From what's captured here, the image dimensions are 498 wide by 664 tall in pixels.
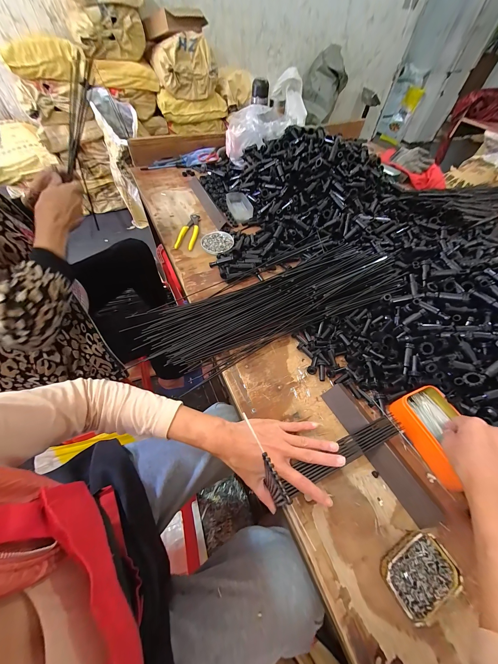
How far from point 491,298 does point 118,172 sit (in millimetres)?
2073

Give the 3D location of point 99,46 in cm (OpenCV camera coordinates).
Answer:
(-85.8, -164.4, 134.6)

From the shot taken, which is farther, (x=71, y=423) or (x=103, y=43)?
(x=103, y=43)

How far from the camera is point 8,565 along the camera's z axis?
0.546 ft

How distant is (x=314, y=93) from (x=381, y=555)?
2.915 m

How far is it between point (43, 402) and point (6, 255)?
361 millimetres

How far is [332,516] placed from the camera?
33.7 cm

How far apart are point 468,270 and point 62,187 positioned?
879 millimetres

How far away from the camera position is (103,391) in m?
0.363

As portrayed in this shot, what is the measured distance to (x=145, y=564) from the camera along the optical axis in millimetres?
384

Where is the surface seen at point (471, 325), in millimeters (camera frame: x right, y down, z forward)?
(430, -12, 451)

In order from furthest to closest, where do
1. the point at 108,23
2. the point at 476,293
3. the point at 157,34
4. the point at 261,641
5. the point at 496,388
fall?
the point at 157,34 → the point at 108,23 → the point at 476,293 → the point at 496,388 → the point at 261,641

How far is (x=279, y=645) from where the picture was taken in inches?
12.33

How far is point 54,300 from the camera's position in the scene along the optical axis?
0.434 metres

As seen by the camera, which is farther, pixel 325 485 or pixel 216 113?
pixel 216 113

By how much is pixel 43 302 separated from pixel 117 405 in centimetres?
24.2

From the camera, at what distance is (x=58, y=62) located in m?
1.342

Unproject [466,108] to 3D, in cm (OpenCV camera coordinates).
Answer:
(140.5, -144.0, 151.0)

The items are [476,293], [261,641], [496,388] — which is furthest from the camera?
[476,293]

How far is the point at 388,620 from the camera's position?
0.280 metres

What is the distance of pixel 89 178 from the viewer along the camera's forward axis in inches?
70.68

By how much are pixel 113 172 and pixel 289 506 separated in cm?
215.1

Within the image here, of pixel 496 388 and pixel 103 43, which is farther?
pixel 103 43
